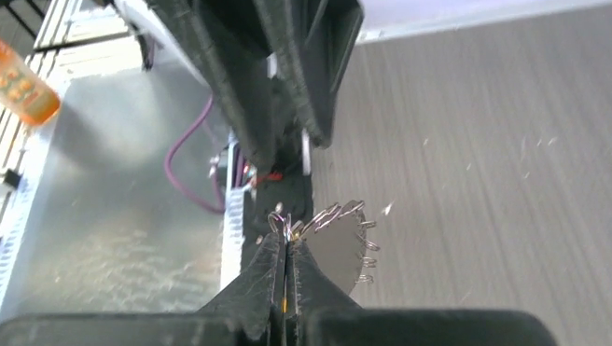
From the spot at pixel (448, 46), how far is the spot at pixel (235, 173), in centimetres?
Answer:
approx. 40.1 centimetres
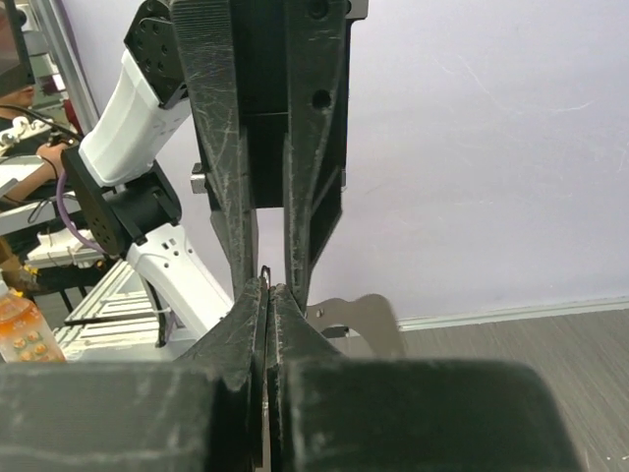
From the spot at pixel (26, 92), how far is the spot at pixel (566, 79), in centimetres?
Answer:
approx. 74.6 centimetres
